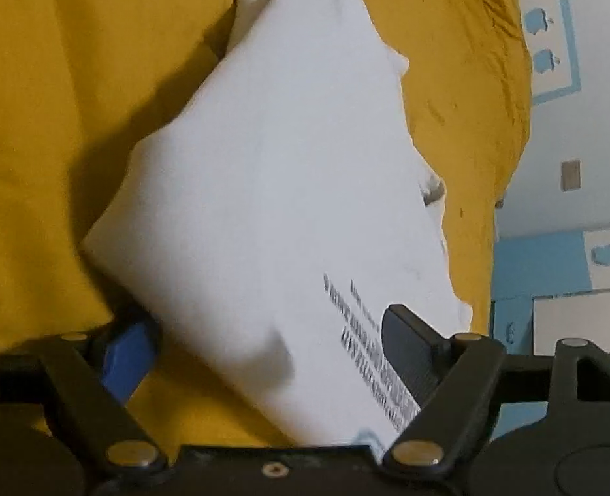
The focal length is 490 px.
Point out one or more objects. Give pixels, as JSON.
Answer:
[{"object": "white garment", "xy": [283, 174]}]

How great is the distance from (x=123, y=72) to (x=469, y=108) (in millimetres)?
1081

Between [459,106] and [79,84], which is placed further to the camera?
[459,106]

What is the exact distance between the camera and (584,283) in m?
2.037

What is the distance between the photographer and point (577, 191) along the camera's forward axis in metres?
2.121

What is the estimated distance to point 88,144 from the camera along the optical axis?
0.119m

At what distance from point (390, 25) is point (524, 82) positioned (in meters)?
1.326

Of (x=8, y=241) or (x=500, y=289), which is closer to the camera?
(x=8, y=241)

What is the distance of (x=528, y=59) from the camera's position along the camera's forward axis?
155.3cm

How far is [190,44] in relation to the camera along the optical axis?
0.526 ft

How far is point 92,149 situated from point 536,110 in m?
2.122

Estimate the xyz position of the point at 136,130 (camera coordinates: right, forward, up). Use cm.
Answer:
(-5.0, 13.5, 3.4)

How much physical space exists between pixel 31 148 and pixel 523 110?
1771 mm

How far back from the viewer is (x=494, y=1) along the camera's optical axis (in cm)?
127.7

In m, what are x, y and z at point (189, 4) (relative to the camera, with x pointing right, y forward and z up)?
(-0.043, 0.160, 0.090)

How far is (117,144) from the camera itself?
12.9cm

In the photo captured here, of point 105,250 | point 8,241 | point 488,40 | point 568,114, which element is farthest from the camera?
point 568,114

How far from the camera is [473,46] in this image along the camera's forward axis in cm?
126.4
